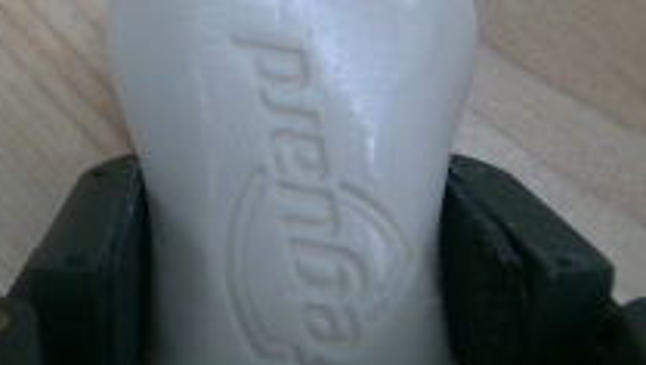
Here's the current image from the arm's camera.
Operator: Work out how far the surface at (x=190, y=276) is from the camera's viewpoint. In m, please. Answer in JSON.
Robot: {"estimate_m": 0.074}
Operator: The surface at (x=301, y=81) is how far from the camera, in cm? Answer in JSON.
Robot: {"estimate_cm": 7.3}
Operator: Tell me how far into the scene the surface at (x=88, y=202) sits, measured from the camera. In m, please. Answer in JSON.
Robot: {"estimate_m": 0.078}
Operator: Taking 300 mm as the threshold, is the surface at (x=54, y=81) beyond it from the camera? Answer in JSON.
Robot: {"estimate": false}
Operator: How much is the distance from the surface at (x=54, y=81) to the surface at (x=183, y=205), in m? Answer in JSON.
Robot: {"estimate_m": 0.048}
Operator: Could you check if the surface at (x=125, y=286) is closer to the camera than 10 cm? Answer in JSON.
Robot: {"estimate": true}
